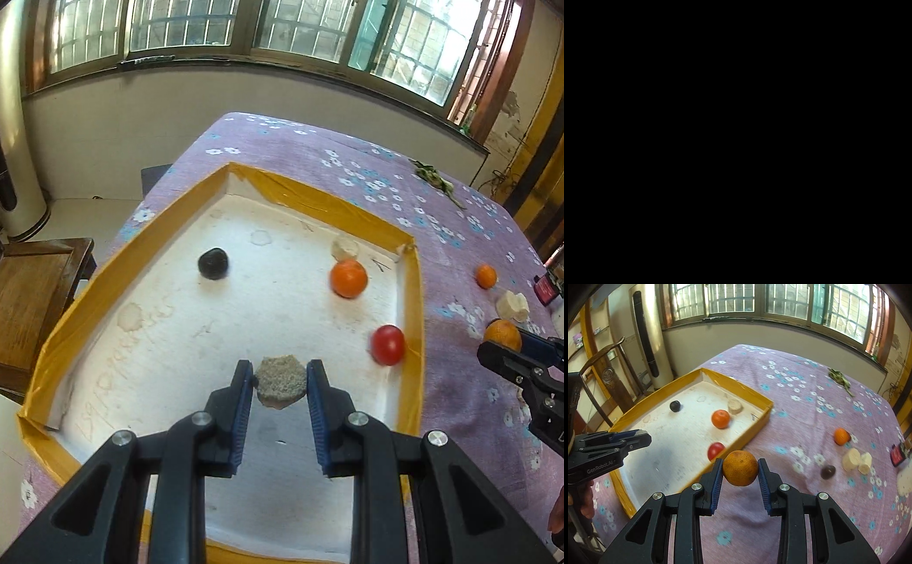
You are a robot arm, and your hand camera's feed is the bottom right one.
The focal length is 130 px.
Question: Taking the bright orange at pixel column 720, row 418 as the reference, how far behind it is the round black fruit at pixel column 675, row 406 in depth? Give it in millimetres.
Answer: Behind the bright orange at pixel column 720, row 418, at a greater camera distance, sits the round black fruit at pixel column 675, row 406, by 35 mm.

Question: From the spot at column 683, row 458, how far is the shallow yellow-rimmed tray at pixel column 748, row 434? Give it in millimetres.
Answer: Straight-line distance, the spot at column 683, row 458 to the shallow yellow-rimmed tray at pixel column 748, row 434: 119 mm.

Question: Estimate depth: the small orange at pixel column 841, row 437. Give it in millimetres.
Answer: In camera coordinates, the small orange at pixel column 841, row 437 has a depth of 205 mm.

